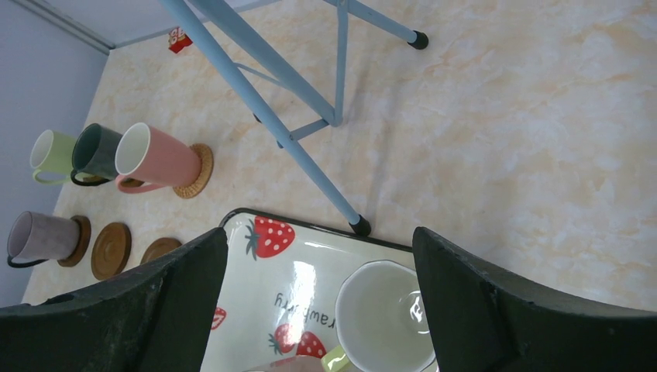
The approach-axis offset between the TCP and the strawberry tray seen at x=293, y=257 is 5 in.
Measured left/right from the fingertips, the light pink cup seen at x=156, y=159 sits 10 in to the left.
To grasp the strawberry tray seen at x=293, y=257, the jaws have to slide left.
Measured along the approach axis, the fingertips are short of the light pink cup seen at x=156, y=159 by 10 in.
